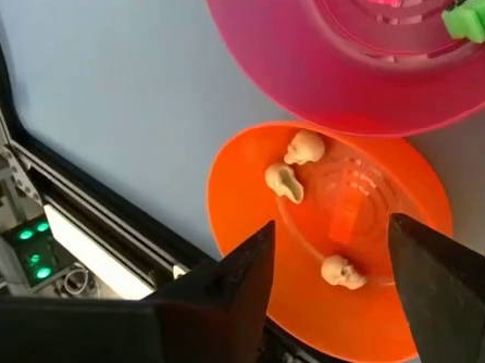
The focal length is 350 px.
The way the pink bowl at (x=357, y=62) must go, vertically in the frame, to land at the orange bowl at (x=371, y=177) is down.
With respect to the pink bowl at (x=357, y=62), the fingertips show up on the left side of the frame.
